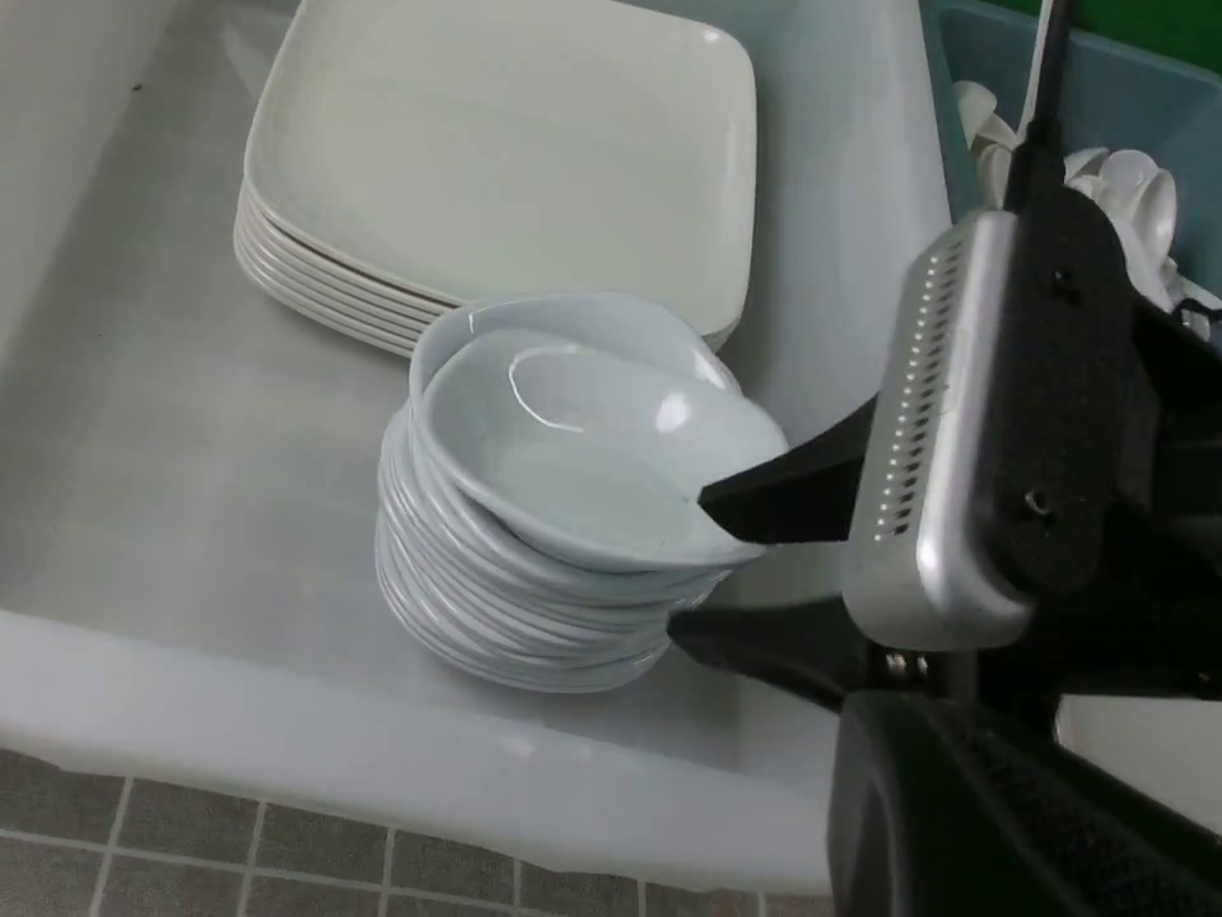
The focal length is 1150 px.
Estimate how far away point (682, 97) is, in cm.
61.1
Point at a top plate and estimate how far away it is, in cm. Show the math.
Pixel: (503, 144)
Edges: (257, 113), (754, 180)
Apparent size = sqrt((754 - 257)^2 + (180 - 113)^2) = 501 px
True size ≈ 24.5 cm
Distance = focal length * true size / apparent size = 1150 * 24.5 / 501 = 56.2 cm
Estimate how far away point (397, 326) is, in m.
0.510
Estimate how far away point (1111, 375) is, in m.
0.210
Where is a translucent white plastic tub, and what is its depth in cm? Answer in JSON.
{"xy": [27, 441], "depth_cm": 48.1}
